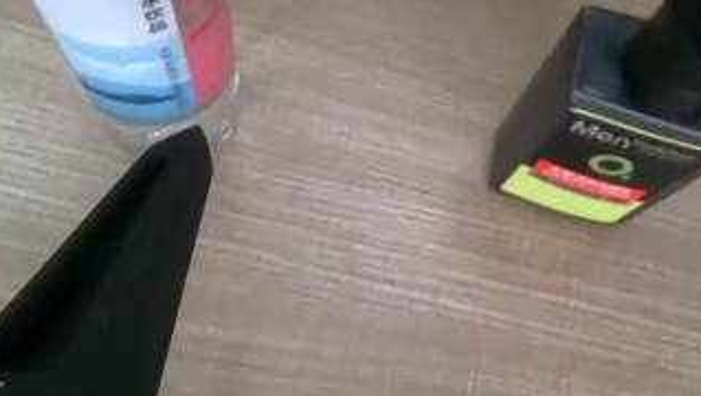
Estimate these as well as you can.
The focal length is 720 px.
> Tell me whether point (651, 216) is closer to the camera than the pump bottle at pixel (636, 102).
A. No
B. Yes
A
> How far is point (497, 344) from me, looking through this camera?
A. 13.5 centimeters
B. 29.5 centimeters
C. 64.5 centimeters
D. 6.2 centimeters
B
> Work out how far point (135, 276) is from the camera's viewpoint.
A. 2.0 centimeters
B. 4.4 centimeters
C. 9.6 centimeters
C
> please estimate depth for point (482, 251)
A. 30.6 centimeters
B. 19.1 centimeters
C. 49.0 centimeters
A
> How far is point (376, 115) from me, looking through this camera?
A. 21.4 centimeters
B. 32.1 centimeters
B
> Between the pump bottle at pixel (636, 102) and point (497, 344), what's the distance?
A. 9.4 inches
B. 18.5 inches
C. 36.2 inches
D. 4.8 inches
D
